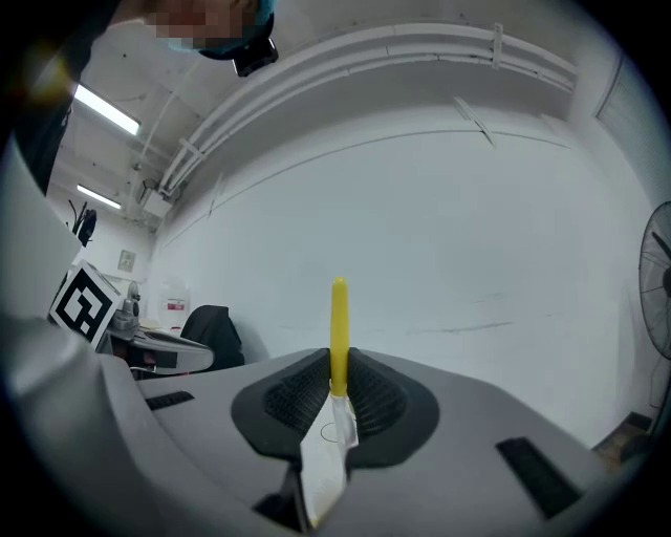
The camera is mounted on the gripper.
camera to the spot at (351, 335) distance pls
Roughly is fine. Reply in plain English. It's about 637 millimetres away.
From the spot at (405, 177), how far is the brush near (340, 315)? Roughly is fine. Reply in plain English. roughly 863 millimetres
Could you figure out which of the spot at (434, 187) and the brush near (340, 315) is farther away? Reply in plain English. The more distant is the spot at (434, 187).
The spot at (257, 144) — depth? Roughly is fine. Reply in plain English. Close to 1394 millimetres.
